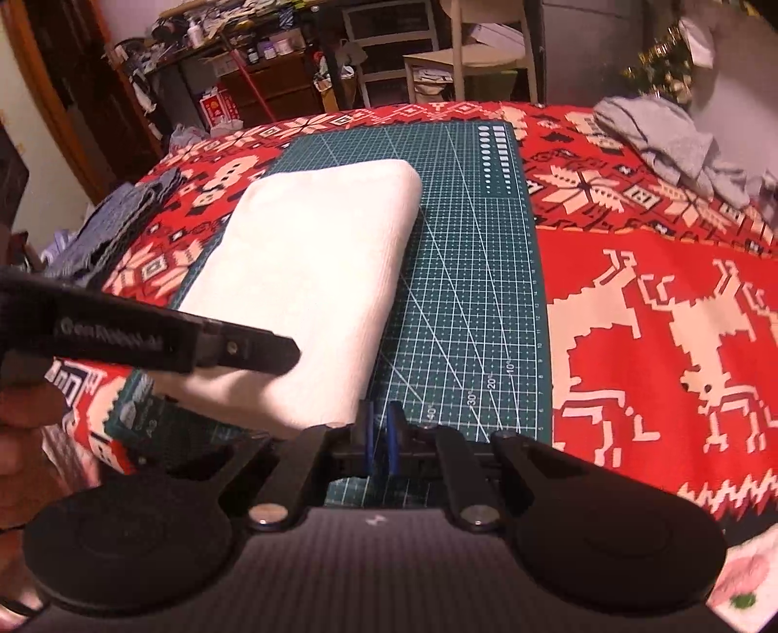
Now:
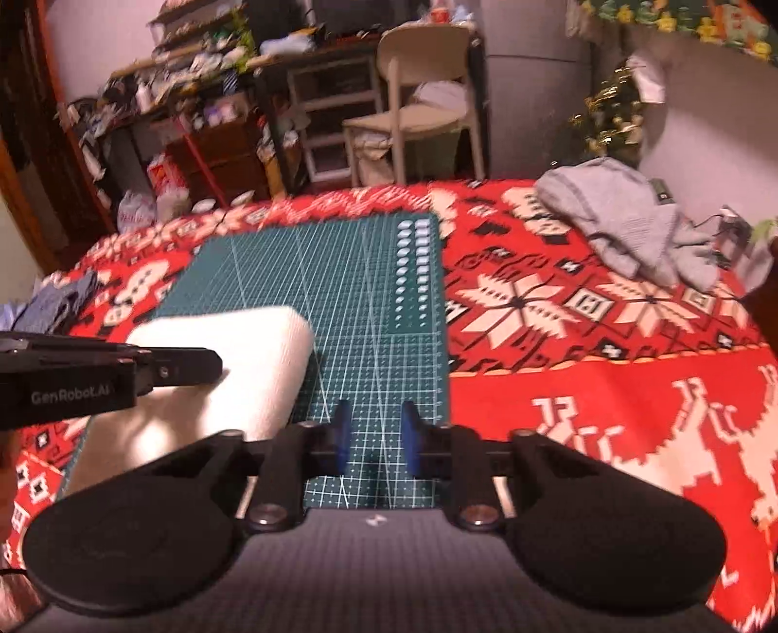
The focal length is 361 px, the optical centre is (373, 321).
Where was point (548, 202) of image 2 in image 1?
[605, 123]
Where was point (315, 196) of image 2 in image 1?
[395, 107]
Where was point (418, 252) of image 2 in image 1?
[499, 146]
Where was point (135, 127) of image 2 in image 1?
[186, 64]
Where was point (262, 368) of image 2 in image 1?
[390, 197]
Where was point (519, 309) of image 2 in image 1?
[586, 191]
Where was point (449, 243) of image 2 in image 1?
[524, 144]
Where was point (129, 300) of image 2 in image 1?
[220, 185]
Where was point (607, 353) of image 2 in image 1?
[658, 230]
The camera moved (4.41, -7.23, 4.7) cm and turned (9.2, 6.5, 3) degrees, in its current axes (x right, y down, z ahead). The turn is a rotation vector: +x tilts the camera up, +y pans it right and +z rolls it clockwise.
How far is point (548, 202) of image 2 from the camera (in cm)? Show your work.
Same point in image 1: (605, 123)
Lens distortion: too large to triangulate
Depth ≈ 35.7 cm
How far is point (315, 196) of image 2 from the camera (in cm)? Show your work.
Same point in image 1: (395, 107)
Lens distortion: too large to triangulate
Depth ≈ 49.0 cm
